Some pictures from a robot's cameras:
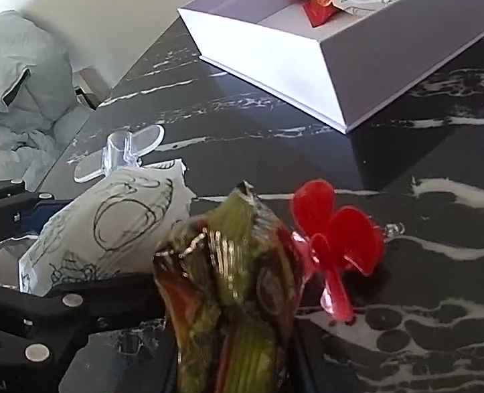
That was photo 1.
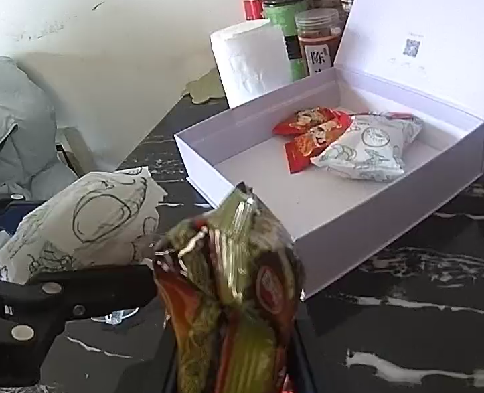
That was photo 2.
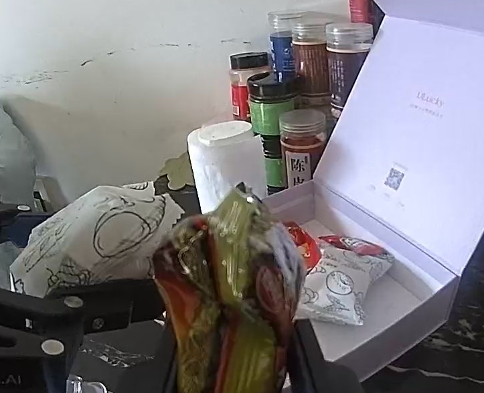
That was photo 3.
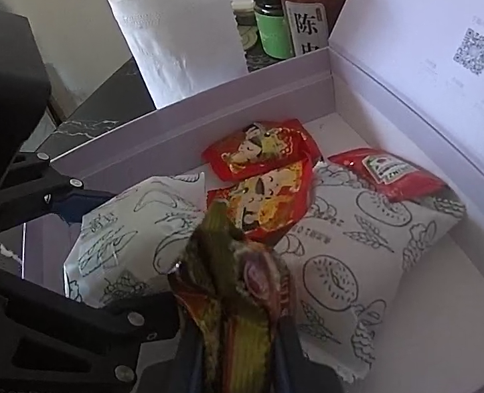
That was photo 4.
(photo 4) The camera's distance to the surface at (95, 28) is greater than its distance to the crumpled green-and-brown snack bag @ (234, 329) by 573 mm.
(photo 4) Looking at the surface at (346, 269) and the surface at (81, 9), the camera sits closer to the surface at (346, 269).
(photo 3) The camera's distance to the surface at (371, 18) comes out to 503 mm.
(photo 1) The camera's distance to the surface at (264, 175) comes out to 236 mm.
